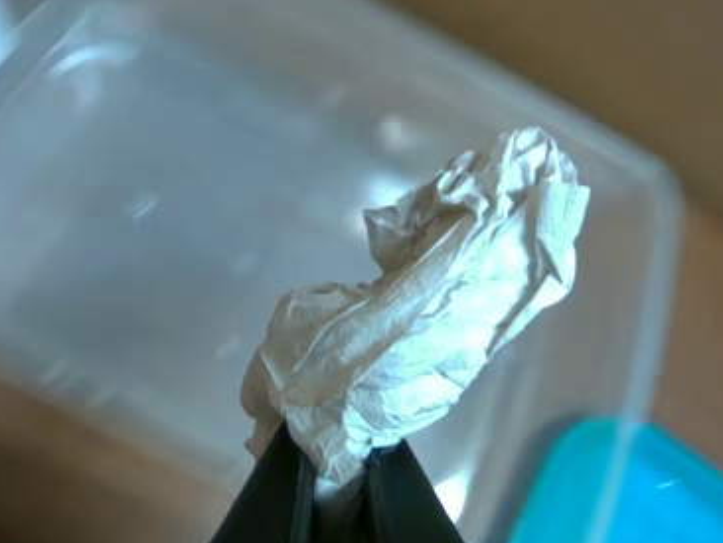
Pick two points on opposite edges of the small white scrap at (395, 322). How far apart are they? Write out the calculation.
Actual size ≈ 5.3 cm
Edges: (289, 429), (564, 154)
Apparent size = √((564 - 289)² + (429 - 154)²) = 389 px
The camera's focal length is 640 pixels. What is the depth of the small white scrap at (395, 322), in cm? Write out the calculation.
Depth = focal length × actual size / apparent size = 640 × 5.3 / 389 = 8.7 cm
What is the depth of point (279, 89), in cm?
36.2
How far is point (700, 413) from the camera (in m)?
0.36
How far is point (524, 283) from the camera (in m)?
0.09
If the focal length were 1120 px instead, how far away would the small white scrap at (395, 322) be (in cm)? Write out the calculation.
Depth = focal length × actual size / apparent size = 1120 × 5.3 / 389 = 15.3 cm
